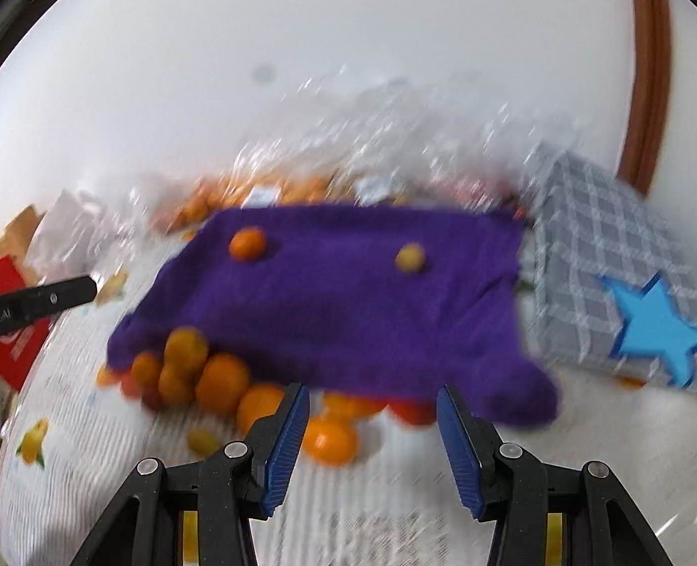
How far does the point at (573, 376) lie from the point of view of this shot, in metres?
Roughly 0.188 metres from the viewpoint.
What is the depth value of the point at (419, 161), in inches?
It's 14.7 inches away.
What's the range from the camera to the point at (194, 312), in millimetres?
283 millimetres, roughly.
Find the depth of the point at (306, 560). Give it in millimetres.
About 121 millimetres.
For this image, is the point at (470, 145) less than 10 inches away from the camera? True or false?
false
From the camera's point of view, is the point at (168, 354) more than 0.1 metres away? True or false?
true
